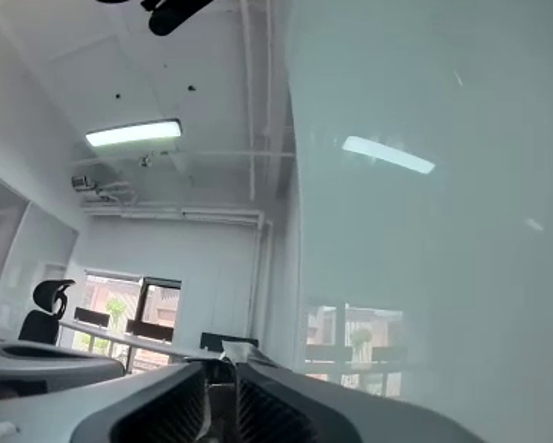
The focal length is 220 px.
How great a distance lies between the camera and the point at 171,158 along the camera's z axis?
10.571 feet

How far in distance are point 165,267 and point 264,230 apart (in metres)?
1.802

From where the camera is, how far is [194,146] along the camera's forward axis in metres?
3.143

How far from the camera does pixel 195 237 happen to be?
3507 millimetres

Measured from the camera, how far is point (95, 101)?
228.0cm

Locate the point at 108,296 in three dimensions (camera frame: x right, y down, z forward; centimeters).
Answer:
(-303.7, 130.1, 300.8)

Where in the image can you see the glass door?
(482,255)

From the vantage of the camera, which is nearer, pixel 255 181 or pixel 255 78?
pixel 255 78

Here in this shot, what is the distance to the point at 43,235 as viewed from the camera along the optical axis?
2.225 metres

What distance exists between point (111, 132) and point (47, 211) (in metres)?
2.065

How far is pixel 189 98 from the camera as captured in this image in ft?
8.188

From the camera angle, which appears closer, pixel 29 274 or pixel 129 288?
pixel 29 274

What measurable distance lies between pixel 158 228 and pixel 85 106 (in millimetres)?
2357

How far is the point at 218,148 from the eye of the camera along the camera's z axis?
319.5 cm

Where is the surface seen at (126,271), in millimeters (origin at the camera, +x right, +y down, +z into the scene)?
(-2602, 827, 3125)

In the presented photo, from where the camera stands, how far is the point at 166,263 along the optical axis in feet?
10.730

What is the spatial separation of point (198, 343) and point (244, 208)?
7.305 feet
